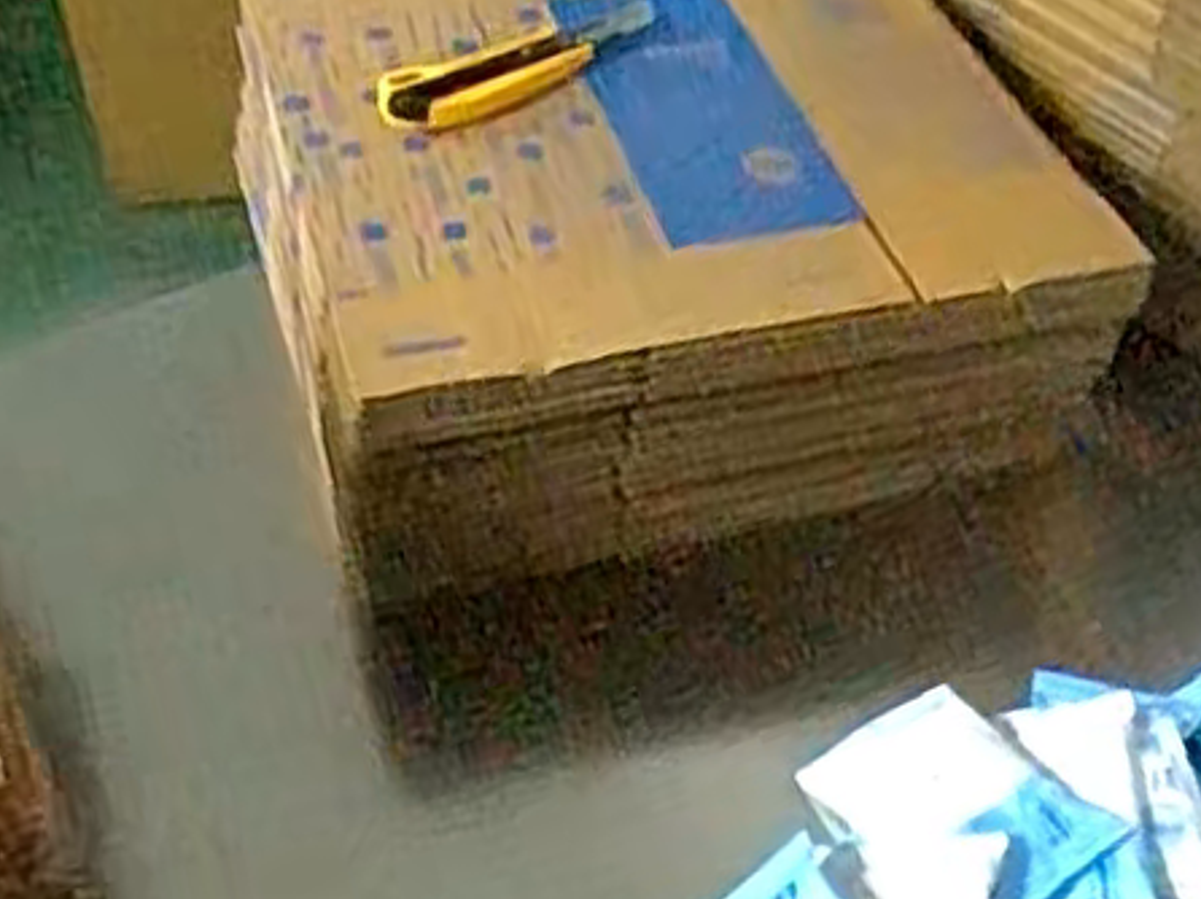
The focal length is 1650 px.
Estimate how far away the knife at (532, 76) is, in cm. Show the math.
Opposite edges: (375, 109), (653, 25)
True size parallel to the image plane ≈ 16.2 cm
Size in pixels = √((653 - 375)² + (109 - 25)²) = 290 px
Depth = focal length · true size / size in pixels = 1650 · 16.2 / 290 = 92.2 cm
